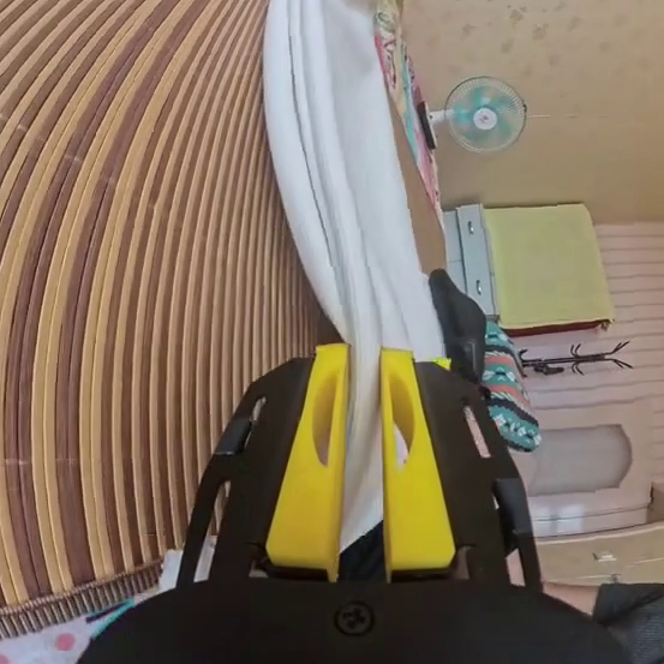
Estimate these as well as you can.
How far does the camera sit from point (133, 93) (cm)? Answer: 12.5 cm
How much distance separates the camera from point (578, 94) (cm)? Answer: 117.5 cm
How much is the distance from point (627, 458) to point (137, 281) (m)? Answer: 2.998 m
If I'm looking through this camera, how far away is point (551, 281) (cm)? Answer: 198.3 cm
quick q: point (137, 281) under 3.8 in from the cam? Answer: no
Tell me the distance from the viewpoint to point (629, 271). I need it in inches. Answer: 81.6 in
